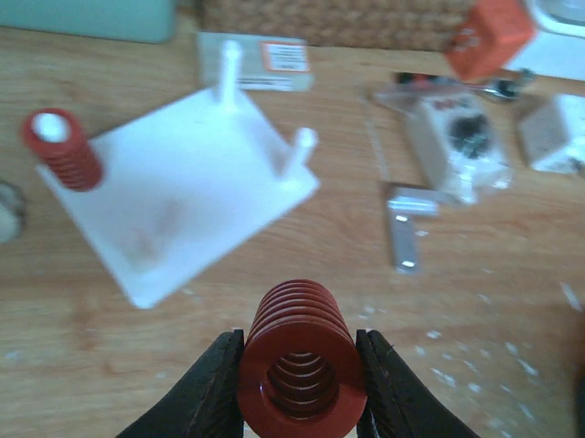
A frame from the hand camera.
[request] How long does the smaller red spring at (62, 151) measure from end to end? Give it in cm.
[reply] That's around 5.8 centimetres.
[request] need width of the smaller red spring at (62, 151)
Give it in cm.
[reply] Around 2.8 centimetres, I'd say.
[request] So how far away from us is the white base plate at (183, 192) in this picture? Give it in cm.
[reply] I'd say 25.6 centimetres.
